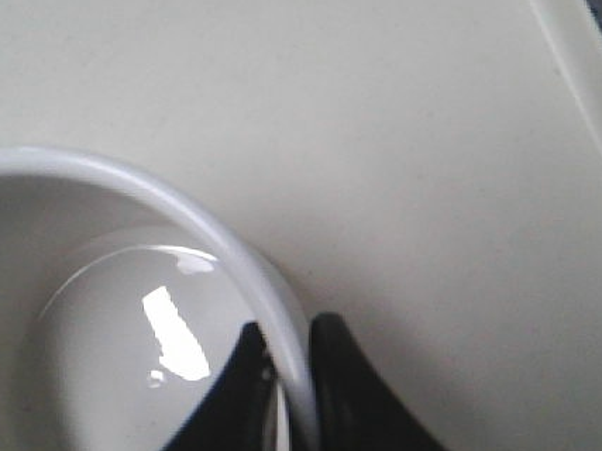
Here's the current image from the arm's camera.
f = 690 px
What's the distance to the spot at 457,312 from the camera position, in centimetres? 19.9cm
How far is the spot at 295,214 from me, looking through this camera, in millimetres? 201mm
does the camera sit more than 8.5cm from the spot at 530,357 yep
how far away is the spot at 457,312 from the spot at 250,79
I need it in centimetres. 9.1cm
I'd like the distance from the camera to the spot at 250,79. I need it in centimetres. 20.6cm
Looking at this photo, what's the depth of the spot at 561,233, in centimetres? 20.2cm
